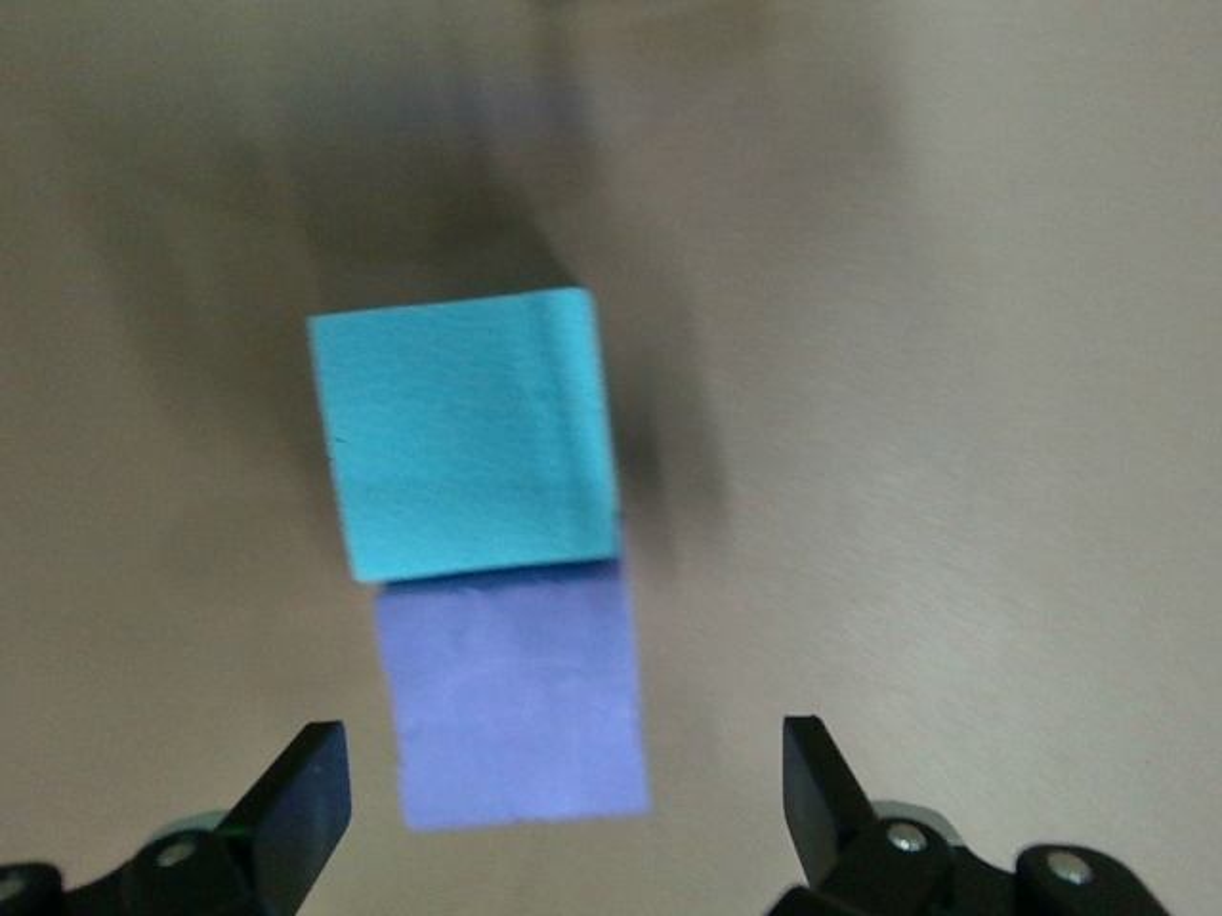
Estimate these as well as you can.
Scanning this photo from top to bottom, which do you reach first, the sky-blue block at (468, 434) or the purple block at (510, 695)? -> the sky-blue block
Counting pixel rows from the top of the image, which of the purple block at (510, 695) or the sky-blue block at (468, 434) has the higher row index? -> the purple block
